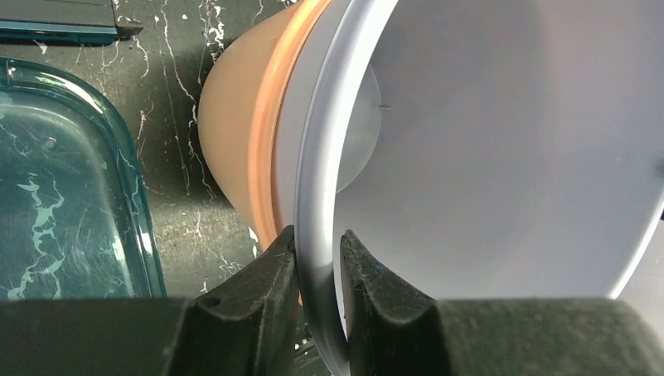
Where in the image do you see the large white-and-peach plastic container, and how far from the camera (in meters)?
(479,153), 0.278 meters

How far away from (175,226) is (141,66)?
158mm

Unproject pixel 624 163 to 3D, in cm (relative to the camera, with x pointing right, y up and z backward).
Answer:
(18.6, 1.5, -22.7)

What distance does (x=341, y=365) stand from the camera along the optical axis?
0.413 feet

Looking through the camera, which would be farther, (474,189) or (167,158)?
(167,158)

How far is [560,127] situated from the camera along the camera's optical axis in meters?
0.248

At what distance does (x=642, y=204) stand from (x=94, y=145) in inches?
14.27

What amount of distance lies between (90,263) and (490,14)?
0.327 m

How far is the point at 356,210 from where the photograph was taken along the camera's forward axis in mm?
305

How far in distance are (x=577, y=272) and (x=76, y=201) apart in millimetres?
343

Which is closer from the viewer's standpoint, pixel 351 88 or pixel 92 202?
pixel 351 88

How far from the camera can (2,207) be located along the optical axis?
281 millimetres

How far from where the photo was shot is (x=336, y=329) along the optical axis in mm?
124

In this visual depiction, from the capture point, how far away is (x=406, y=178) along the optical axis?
306 mm

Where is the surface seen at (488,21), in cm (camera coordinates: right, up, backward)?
(10.3, 11.0, -23.5)

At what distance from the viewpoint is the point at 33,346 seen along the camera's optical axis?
31 mm

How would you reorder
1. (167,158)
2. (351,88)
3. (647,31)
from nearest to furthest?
(351,88), (647,31), (167,158)

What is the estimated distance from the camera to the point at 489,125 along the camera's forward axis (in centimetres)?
27.3
